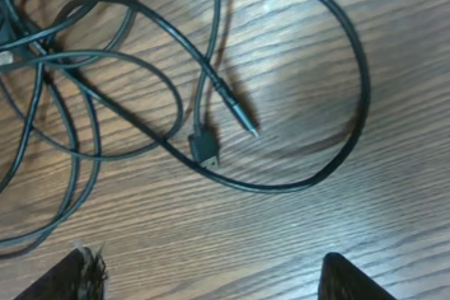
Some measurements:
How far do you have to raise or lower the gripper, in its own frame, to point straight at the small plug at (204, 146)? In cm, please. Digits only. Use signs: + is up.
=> -5
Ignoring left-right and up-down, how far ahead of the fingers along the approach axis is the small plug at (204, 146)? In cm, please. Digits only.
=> 16
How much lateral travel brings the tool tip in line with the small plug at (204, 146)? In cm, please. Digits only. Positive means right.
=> -1
